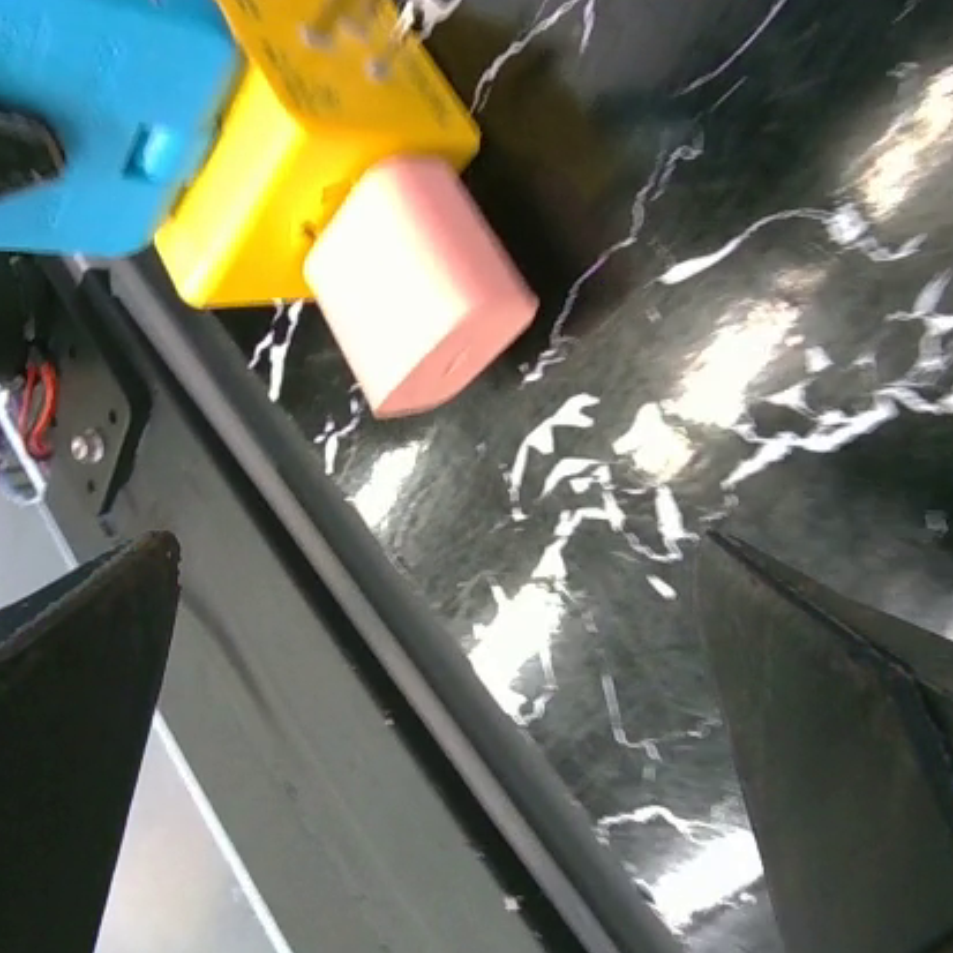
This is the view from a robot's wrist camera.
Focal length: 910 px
Taking the pink block at [416, 282] as reference, the bright-blue block at [93, 40] appears on the left side in the photo.
Sliding the pink block at [416, 282] over to the bright-blue block at [93, 40] would move it in the image in this vertical direction: up.
